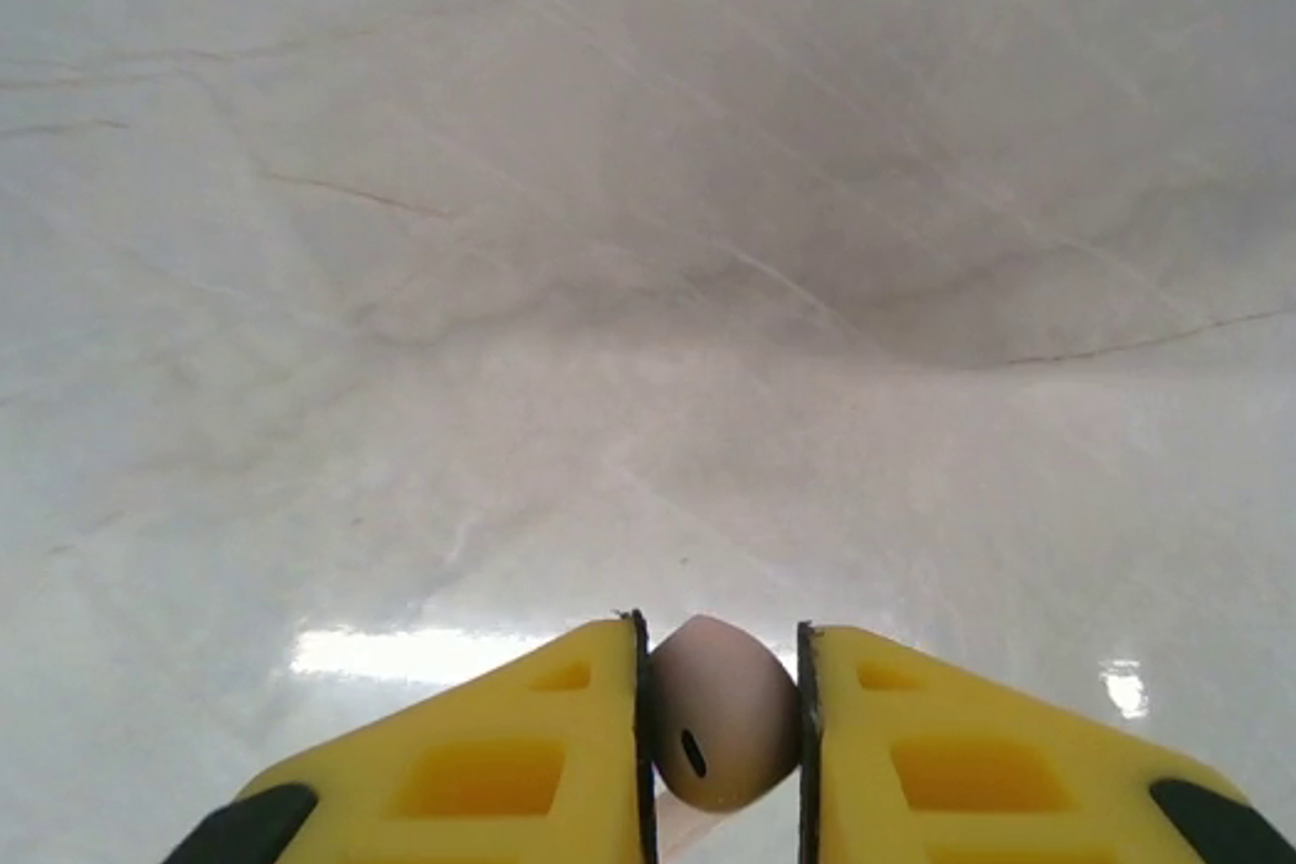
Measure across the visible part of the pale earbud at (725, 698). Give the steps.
Actual size: about 1.5 cm
Edges: (725, 623), (725, 810)
Size in the image = 810 - 623 = 187 px
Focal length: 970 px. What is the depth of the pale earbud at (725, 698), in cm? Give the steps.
Depth = focal length * actual size / size in the image = 970 * 1.5 / 187 = 7.8 cm
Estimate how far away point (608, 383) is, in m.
0.13
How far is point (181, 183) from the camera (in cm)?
13.0
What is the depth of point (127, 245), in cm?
13.3
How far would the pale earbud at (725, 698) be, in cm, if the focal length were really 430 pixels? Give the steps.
Depth = focal length * actual size / size in the image = 430 * 1.5 / 187 = 3.4 cm
